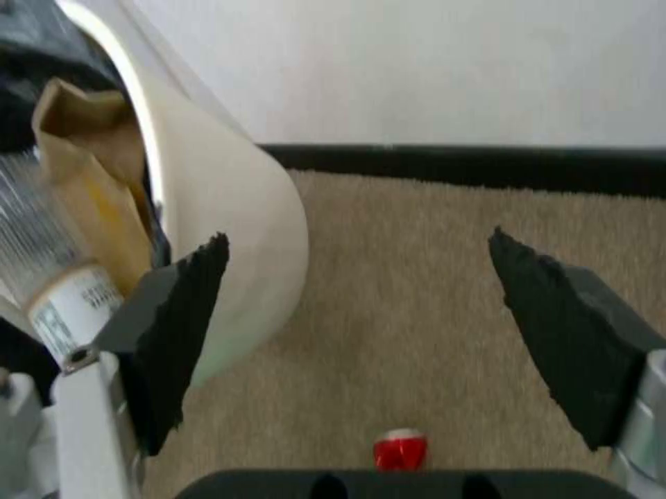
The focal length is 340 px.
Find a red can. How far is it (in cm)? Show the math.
Pixel: (401, 449)
Endpoints: (373, 449), (427, 449)
Size in pixels = 427 - 373 = 54 px
Actual size: about 5.4 cm
Depth = focal length * actual size / size in pixels = 340 * 5.4 / 54 = 34.0 cm
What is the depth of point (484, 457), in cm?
33.9
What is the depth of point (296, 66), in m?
0.508
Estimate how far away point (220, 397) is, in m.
0.535
